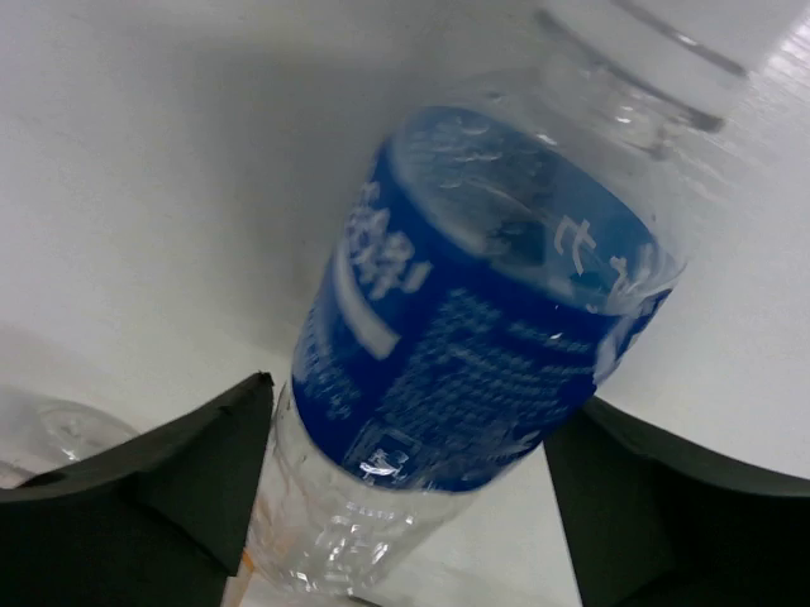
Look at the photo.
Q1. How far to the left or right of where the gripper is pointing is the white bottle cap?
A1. Right: 0.056 metres.

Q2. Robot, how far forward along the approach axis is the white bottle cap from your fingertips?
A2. Approx. 0.018 metres.

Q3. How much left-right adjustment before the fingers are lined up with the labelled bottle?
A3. Right: 0.009 metres.

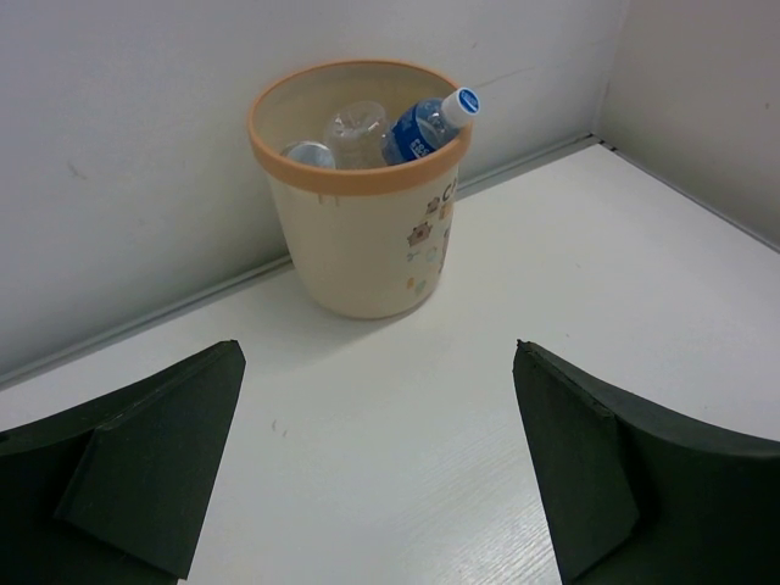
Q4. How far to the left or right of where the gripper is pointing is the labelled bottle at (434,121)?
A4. Right: 0.049 metres.

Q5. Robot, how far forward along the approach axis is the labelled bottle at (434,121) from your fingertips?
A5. Approx. 0.352 metres.

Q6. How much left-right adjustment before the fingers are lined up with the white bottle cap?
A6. Right: 0.070 metres.

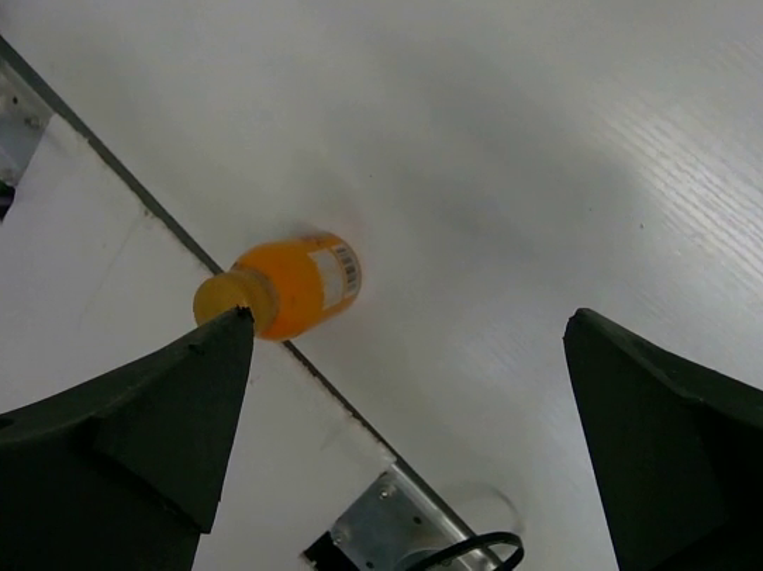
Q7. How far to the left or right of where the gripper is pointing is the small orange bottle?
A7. Left: 0.067 metres.

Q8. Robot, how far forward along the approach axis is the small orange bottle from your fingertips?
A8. Approx. 0.118 metres.

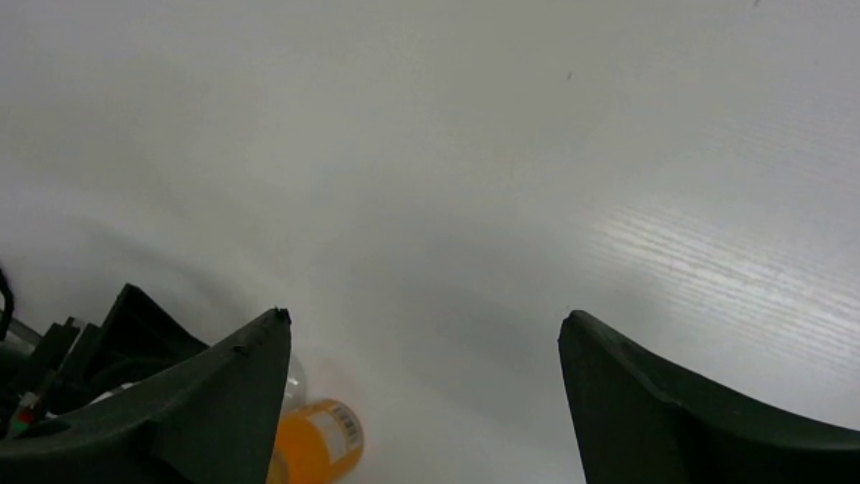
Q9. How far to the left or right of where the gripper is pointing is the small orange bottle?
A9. Left: 0.078 metres.

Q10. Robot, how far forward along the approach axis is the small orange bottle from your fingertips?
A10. Approx. 0.075 metres.

